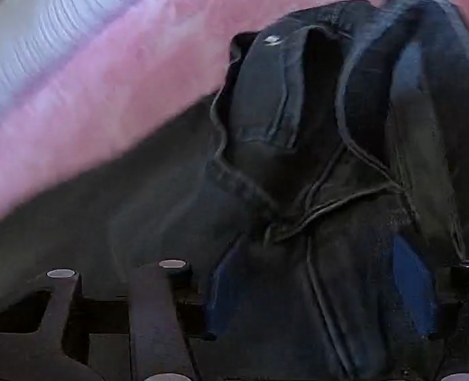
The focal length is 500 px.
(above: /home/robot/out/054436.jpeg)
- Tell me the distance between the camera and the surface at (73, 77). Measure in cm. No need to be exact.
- 76 centimeters
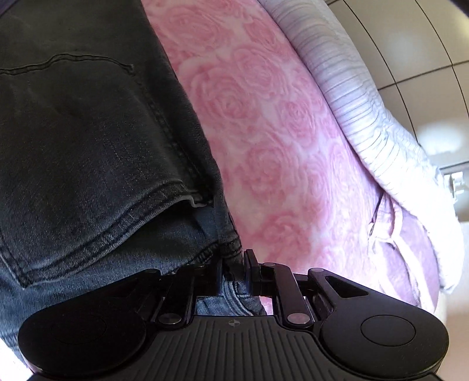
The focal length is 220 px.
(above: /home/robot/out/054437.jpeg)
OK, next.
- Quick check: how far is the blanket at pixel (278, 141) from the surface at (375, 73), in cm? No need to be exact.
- 164 centimeters
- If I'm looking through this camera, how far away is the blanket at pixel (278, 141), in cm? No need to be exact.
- 26 centimeters
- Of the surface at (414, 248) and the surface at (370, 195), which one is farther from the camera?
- the surface at (370, 195)
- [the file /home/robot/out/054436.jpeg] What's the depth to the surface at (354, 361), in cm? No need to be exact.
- 15 centimeters
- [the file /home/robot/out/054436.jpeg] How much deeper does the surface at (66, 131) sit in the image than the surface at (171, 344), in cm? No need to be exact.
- 56 centimeters
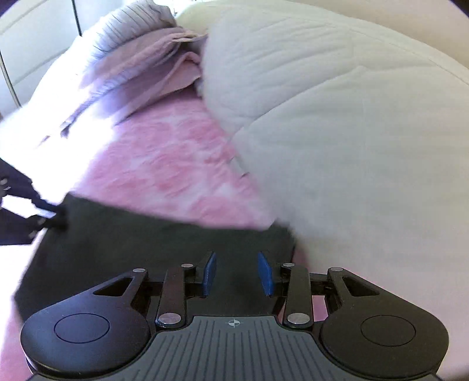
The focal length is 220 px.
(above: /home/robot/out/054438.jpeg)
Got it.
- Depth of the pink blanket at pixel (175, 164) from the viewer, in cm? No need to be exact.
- 43 centimeters
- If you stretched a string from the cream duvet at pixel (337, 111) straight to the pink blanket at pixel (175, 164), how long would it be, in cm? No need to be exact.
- 32 centimeters
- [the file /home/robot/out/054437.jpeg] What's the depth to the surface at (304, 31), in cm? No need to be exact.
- 37 centimeters
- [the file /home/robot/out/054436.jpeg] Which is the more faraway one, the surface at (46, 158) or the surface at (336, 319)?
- the surface at (46, 158)
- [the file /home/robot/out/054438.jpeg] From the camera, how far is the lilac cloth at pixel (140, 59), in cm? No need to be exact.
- 46 centimeters
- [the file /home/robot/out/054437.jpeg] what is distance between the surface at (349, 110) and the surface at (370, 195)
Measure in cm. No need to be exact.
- 23 centimeters
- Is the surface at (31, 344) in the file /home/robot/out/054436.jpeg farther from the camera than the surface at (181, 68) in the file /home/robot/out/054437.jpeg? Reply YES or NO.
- NO
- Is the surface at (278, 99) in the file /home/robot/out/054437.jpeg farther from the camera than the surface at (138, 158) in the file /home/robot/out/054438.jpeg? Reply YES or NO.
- NO
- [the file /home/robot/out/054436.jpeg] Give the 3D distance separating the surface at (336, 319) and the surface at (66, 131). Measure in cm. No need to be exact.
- 54 centimeters
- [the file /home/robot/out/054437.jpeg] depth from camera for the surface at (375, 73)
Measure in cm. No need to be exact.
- 116 centimeters
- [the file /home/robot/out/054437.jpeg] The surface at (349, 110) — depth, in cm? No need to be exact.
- 42 centimeters
